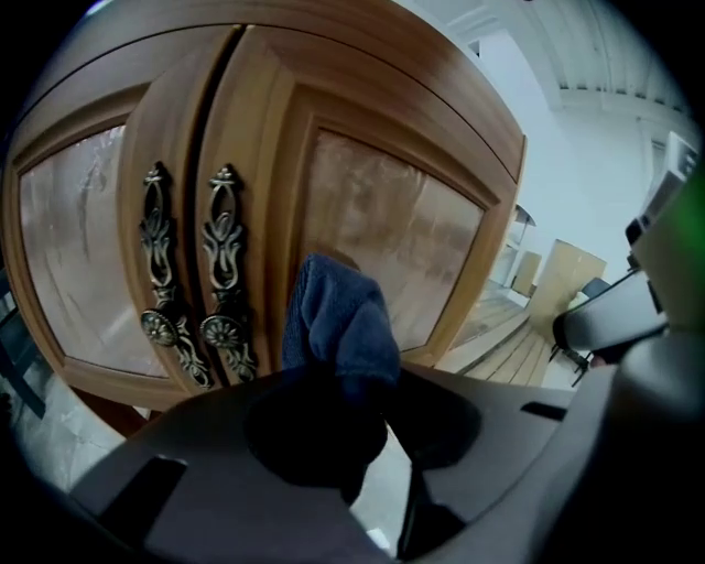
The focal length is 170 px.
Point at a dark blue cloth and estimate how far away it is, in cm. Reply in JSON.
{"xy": [336, 314], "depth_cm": 8.0}
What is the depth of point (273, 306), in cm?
9.2
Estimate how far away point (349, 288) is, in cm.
8.7
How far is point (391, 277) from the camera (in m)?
0.127
